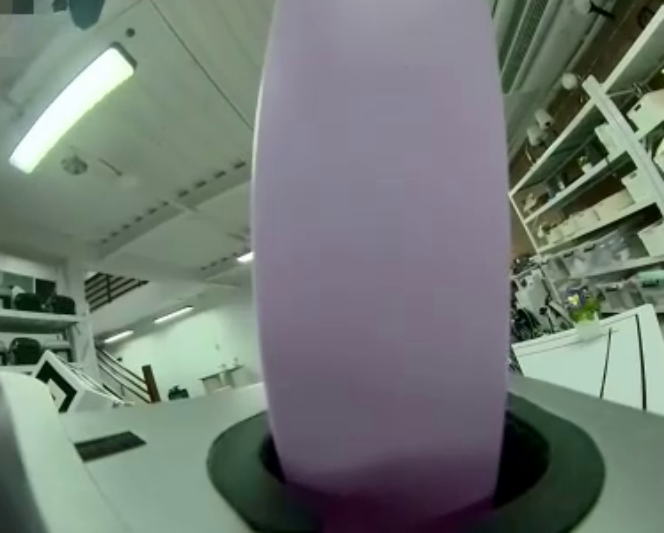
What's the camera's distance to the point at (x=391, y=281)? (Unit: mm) 50 mm
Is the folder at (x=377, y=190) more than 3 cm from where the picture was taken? yes
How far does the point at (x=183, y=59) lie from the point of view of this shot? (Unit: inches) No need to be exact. 59 in
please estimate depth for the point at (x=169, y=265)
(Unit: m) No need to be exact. 4.77 m
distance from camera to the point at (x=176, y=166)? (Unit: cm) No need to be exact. 255 cm
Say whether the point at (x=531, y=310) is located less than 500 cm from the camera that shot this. yes
